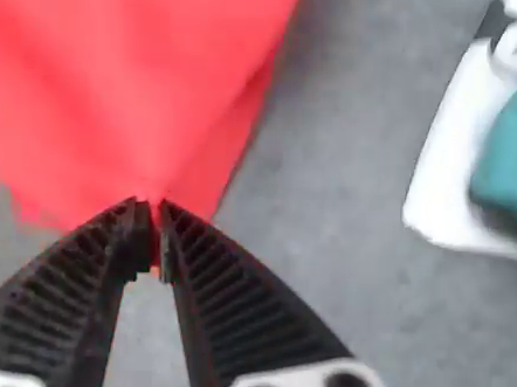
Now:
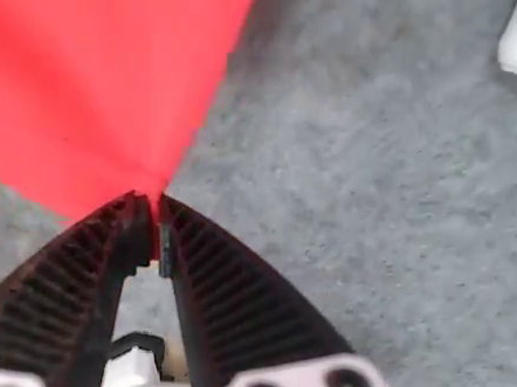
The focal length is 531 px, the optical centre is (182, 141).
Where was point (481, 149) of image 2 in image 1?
[404, 282]
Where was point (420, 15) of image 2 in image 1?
[353, 189]
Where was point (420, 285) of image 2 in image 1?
out of view
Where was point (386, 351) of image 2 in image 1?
out of view
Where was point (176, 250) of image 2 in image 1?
on the gripper
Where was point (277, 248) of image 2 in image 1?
hidden
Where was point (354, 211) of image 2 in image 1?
hidden
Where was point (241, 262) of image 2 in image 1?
on the gripper
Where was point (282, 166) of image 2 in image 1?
hidden
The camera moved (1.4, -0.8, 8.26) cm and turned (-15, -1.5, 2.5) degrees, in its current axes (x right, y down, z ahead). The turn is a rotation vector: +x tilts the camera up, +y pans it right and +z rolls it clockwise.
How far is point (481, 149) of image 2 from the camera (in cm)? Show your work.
Same point in image 1: (404, 282)
Lens distortion: small
Corrected for the turn = (404, 282) rotated by (15, 1.5, -2.5) degrees = (416, 131)
Shift in x = 416 - 481 = -65 px
Pixels from centre = 416 - 182 = 234 px
Depth = (focal length * move right - pixels from centre * move ahead) / shift = (531 * 1.4 - 234 * 8.26) / (-65) = (743.4 - 1932.84) / (-65) = -1189.44 / (-65) = 18.3 cm
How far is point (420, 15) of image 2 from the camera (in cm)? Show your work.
Same point in image 1: (353, 189)
Lens distortion: small
Corrected for the turn = (353, 189) rotated by (15, 1.5, -2.5) degrees = (370, 41)
Shift in x = 370 - 420 = -50 px
Pixels from centre = 370 - 182 = 188 px
Depth = (focal length * move right - pixels from centre * move ahead) / shift = (531 * 1.4 - 188 * 8.26) / (-50) = (743.4 - 1552.88) / (-50) = -809.48 / (-50) = 16.2 cm
